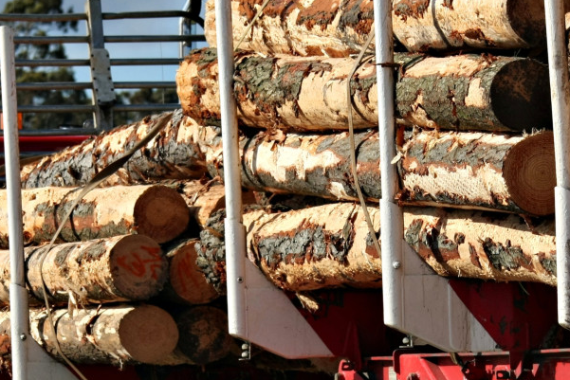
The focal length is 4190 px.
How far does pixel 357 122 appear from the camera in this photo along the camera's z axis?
62.9 ft

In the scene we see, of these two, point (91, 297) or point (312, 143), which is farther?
point (91, 297)

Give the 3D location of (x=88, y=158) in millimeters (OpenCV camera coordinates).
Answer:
(-1215, -194, 25890)

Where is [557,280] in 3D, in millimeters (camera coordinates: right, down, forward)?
(1038, 344, 15981)

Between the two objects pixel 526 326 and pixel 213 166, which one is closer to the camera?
pixel 526 326

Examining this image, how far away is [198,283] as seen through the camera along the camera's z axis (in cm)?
2328

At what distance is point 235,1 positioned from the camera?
71.8 feet

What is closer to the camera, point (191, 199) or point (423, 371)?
point (423, 371)

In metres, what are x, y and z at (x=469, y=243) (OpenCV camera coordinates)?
(0.76, 0.22, 17.31)

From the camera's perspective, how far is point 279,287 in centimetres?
2097

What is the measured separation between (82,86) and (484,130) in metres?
14.5

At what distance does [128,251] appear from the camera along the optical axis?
2291cm

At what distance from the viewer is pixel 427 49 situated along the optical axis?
720 inches

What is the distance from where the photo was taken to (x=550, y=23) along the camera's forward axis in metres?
15.5

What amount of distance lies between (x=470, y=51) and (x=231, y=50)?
3.10 meters

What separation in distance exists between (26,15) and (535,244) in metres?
14.8

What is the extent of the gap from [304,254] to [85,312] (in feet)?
13.0

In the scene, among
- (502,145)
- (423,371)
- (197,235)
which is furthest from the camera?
(197,235)

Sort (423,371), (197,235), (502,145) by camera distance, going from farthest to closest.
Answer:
(197,235)
(423,371)
(502,145)

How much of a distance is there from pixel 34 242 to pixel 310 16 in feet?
17.7

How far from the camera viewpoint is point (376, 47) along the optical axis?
58.8 feet

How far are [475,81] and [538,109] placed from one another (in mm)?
285

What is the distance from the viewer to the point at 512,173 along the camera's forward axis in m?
16.3
